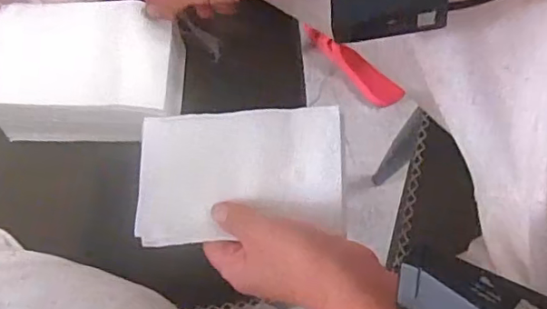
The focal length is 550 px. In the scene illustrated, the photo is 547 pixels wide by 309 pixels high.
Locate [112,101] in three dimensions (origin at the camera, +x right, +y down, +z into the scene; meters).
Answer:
(-0.119, -0.039, 0.408)

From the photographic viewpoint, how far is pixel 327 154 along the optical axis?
368 millimetres

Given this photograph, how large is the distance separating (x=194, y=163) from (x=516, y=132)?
8.31 inches

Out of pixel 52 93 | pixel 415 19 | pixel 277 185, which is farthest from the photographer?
pixel 52 93

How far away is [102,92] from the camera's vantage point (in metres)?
0.411

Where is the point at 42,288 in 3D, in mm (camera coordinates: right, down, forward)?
(-143, 83, 342)

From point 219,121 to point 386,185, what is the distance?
1.853 feet

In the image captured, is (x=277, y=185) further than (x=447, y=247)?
No

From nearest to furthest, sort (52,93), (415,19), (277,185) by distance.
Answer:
1. (415,19)
2. (277,185)
3. (52,93)

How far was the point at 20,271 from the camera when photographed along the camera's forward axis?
356 millimetres

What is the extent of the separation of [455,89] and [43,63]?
30.5 cm

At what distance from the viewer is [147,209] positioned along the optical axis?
0.378 m

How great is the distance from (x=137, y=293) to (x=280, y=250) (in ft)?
0.363

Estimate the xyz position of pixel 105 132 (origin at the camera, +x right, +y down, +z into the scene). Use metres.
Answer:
(-0.134, -0.018, 0.441)

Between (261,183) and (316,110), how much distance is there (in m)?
0.062

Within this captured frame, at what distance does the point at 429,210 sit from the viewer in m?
0.430

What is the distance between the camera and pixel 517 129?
34.1 cm

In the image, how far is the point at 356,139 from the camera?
3.010 feet

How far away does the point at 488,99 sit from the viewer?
35.3 cm

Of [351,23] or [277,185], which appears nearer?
[351,23]

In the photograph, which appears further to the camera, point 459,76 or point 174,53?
point 174,53

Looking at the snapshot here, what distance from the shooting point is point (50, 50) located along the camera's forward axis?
0.427m

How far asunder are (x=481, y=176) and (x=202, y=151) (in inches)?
7.37
